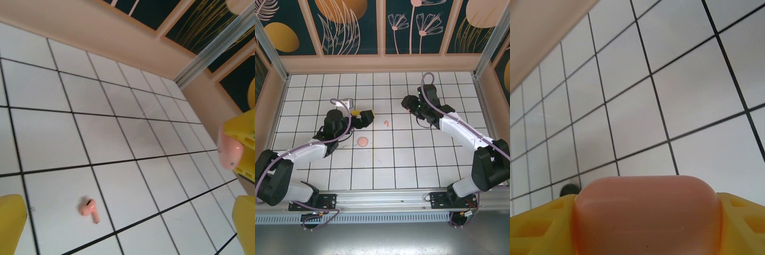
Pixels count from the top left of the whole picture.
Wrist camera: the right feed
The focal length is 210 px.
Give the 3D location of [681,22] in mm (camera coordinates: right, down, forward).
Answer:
(59, -140, 278)

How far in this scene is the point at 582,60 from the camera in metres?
0.41

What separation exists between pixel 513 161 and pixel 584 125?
32.3cm

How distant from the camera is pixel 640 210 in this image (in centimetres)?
7.8

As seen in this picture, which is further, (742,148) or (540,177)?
(540,177)

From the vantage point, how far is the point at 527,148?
20.92 inches

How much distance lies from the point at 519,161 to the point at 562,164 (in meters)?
0.20

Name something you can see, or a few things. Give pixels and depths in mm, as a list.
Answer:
- coral-pink charging case (645,212): 77 mm

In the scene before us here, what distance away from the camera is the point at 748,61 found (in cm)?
22.1

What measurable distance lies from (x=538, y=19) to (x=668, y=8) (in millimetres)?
304

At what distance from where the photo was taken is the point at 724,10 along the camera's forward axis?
0.797 ft

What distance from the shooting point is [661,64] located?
11.52 inches

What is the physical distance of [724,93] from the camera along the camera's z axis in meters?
0.23

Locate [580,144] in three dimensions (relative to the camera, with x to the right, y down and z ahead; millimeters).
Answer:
(-106, 31, 393)

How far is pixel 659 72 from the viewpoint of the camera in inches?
11.60

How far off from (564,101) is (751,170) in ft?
1.21

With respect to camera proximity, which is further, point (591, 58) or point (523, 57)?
point (523, 57)
